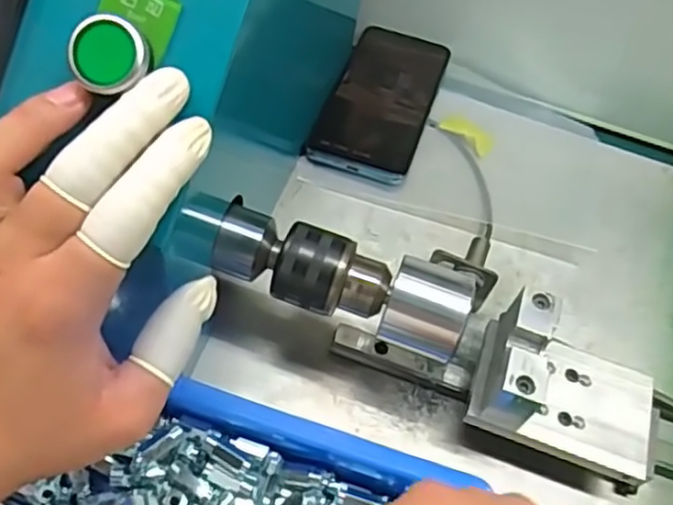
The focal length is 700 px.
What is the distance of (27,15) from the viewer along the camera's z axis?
269mm

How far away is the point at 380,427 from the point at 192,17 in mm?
233

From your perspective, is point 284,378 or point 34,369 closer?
point 34,369

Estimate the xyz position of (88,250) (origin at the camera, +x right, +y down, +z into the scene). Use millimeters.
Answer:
(-87, -1, 244)

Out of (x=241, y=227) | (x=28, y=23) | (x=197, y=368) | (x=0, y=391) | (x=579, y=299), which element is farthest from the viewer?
(x=579, y=299)

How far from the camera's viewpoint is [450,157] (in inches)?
19.40

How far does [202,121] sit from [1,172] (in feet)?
0.234

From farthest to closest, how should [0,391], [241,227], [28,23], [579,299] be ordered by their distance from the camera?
[579,299]
[241,227]
[28,23]
[0,391]

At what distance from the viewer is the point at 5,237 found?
9.57 inches

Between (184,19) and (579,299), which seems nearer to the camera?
(184,19)

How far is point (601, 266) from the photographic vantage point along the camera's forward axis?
1.542 ft

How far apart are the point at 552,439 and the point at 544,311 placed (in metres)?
0.067

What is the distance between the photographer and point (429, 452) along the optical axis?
1.243 ft

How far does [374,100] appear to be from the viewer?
514 mm

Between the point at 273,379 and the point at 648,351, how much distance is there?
0.236m

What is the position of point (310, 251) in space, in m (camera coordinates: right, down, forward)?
(-0.013, -0.001, 0.334)

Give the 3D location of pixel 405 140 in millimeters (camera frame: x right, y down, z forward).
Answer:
(48, -78, 485)

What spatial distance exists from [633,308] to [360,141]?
0.696 feet

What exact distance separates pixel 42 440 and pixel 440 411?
21.8 centimetres

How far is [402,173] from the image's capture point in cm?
46.9

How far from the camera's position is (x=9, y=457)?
0.827 ft

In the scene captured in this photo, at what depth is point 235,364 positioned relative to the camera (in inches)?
15.43

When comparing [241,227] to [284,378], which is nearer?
[241,227]
